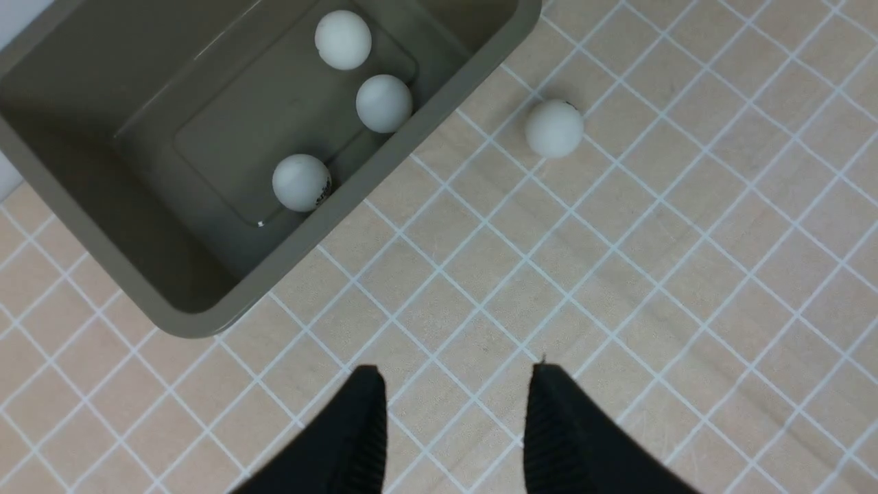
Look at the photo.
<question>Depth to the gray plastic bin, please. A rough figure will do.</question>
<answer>Looking through the camera, the gray plastic bin is about 0.47 m away.</answer>
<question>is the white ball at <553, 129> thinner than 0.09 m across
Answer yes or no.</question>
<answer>Yes.</answer>
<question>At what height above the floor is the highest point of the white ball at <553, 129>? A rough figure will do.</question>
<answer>The top of the white ball at <553, 129> is 0.03 m above the floor.</answer>
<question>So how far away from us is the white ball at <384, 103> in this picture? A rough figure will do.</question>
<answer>The distance between the lens and the white ball at <384, 103> is 0.43 m.</answer>
